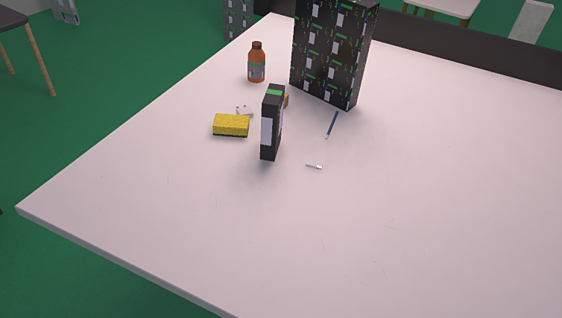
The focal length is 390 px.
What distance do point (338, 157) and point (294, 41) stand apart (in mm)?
378

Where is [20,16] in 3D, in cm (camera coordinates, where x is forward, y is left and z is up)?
(197.9, 129.2, 70.8)

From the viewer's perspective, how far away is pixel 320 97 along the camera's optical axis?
1173 millimetres

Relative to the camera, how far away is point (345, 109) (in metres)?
1.136

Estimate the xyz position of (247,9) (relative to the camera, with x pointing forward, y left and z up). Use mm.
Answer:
(2660, 225, 1018)

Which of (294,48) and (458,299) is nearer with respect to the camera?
(458,299)

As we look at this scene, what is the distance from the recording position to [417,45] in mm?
1436

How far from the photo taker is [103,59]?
2.610 meters

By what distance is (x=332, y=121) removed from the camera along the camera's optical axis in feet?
3.587

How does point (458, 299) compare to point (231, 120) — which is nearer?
point (458, 299)

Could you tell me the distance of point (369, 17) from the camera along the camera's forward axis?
37.38 inches

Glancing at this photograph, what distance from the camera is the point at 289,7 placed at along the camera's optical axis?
5.143ft

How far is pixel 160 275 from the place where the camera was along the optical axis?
730 mm

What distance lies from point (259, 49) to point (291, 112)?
217 millimetres

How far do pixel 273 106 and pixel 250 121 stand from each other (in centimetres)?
23.6

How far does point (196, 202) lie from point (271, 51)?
2.365 ft

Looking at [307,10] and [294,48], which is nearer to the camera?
[307,10]
